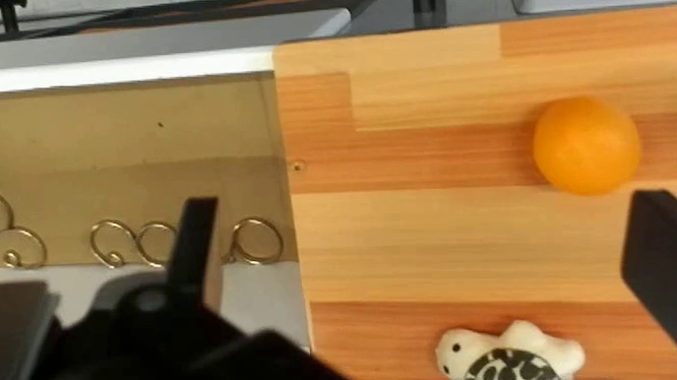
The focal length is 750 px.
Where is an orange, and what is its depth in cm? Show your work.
Location: (583, 141)
Opposite edges: (534, 145), (639, 145)
Apparent size = 639 - 534 = 105 px
Real size: about 4.4 cm
Distance = focal length * real size / apparent size = 750 * 4.4 / 105 = 31.4 cm
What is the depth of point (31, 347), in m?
0.101
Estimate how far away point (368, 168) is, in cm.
36.2
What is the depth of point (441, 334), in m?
0.381
